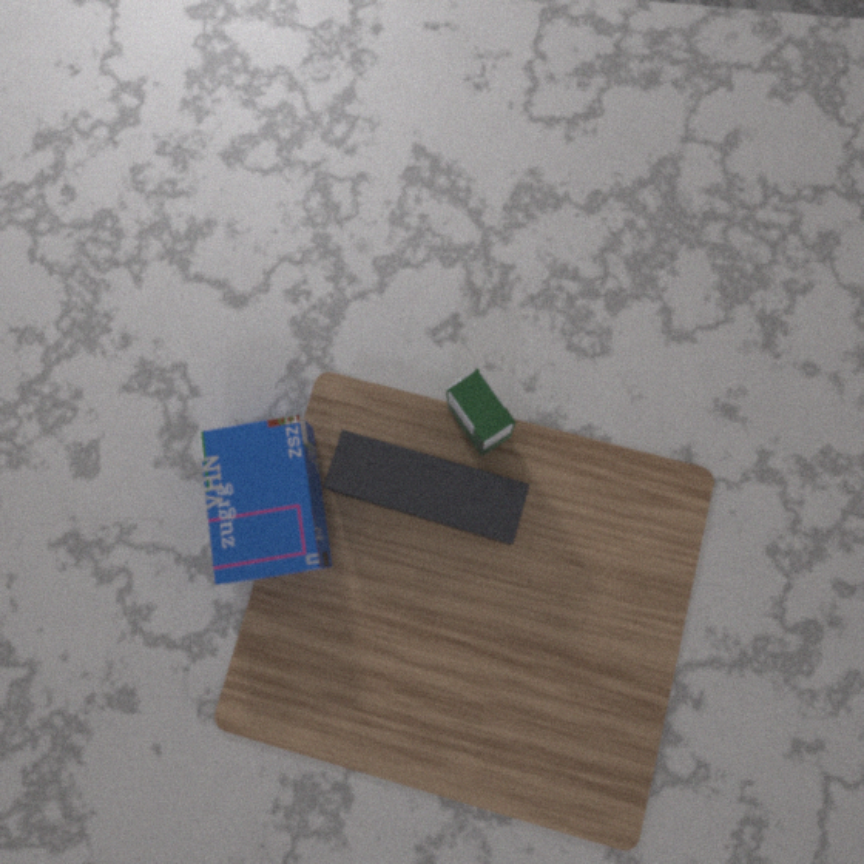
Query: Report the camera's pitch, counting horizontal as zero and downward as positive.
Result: 80 deg.
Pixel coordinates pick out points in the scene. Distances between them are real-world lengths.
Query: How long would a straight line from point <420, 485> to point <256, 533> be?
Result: 4 in.
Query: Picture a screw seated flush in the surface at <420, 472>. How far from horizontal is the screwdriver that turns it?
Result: 90 deg.
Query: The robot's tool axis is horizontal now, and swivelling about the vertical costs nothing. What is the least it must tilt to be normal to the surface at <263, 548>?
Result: 90 deg.
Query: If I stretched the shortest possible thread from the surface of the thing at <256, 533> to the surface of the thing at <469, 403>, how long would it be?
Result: 4 in.
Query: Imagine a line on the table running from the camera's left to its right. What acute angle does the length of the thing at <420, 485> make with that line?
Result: 17 deg.
